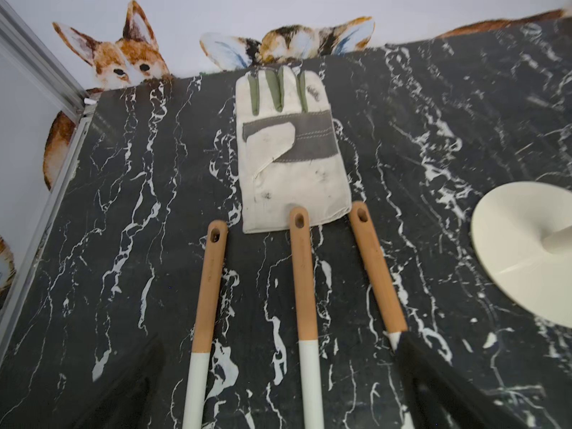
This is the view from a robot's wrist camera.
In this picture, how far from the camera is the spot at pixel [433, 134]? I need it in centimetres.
The spot at pixel [433, 134] sits about 30.7 cm away.
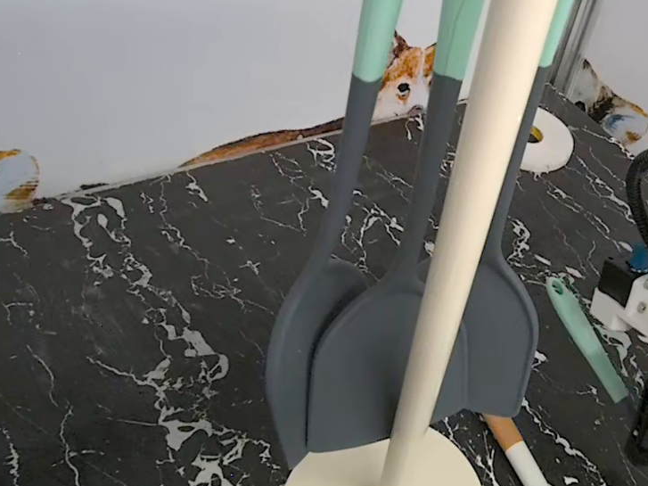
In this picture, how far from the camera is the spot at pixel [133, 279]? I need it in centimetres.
The spot at pixel [133, 279] sits about 52.7 cm away.
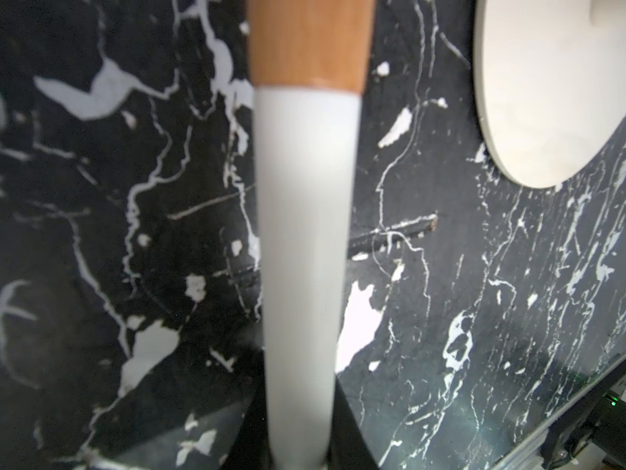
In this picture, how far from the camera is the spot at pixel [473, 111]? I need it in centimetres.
The spot at pixel [473, 111] sits about 10.0 cm away.
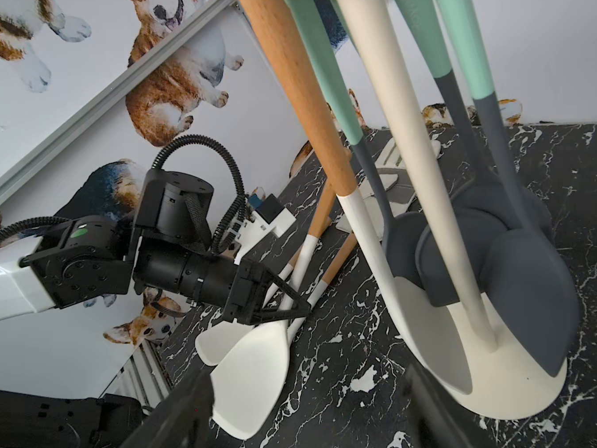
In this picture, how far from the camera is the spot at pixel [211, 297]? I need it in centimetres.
The spot at pixel [211, 297] sits about 32.9 cm away.
